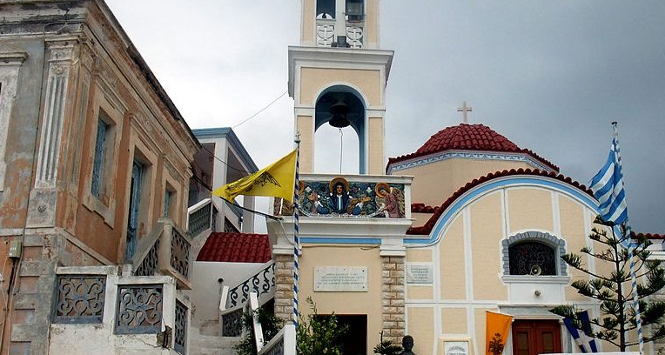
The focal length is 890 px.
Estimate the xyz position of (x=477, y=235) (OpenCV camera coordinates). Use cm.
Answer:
(285, 114, 1732)

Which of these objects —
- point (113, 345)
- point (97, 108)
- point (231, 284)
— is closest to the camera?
point (113, 345)

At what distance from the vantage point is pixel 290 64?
61.7 feet

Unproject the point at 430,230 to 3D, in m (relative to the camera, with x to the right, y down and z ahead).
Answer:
(1.92, 1.03, 17.30)

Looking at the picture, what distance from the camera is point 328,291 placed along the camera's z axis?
16727 mm

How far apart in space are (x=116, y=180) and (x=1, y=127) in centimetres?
240

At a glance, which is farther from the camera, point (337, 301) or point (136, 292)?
point (337, 301)

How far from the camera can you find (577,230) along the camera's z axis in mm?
17539

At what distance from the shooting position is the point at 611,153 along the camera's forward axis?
14151 millimetres

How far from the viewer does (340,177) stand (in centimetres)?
1722

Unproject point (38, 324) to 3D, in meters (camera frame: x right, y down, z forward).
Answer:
(-3.64, 1.82, 11.36)

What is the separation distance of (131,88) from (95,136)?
1.85 metres

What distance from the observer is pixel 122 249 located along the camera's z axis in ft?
47.7

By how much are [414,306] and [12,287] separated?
7784 mm

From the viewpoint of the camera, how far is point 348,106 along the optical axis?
62.4 feet

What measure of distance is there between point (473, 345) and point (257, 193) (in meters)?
5.34

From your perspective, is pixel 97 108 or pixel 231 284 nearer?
pixel 97 108

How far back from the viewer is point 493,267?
17173 mm

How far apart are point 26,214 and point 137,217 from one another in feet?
13.2

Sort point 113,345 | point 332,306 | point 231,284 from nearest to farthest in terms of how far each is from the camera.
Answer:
point 113,345 → point 332,306 → point 231,284

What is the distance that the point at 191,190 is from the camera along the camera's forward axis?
29923mm

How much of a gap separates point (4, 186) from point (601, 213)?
30.2ft

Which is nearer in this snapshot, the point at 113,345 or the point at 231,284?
the point at 113,345
